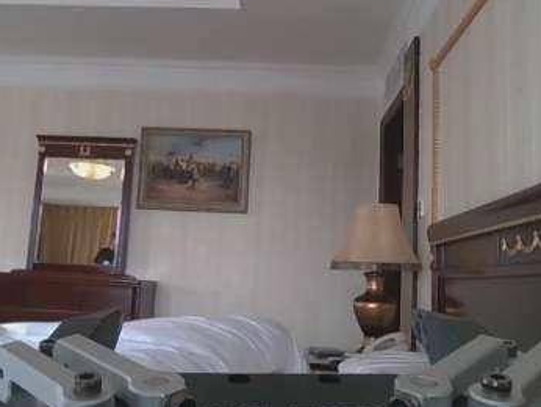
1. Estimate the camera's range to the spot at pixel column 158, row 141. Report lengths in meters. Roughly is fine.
4.50 meters
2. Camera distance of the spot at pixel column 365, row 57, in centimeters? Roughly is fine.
432 centimeters
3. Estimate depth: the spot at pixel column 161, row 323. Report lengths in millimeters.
1794 millimeters
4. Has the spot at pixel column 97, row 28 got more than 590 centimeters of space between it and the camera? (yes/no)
no
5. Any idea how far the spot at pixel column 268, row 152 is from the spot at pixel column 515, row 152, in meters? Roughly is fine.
2.72 meters
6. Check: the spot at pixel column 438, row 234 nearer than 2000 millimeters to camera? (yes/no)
no
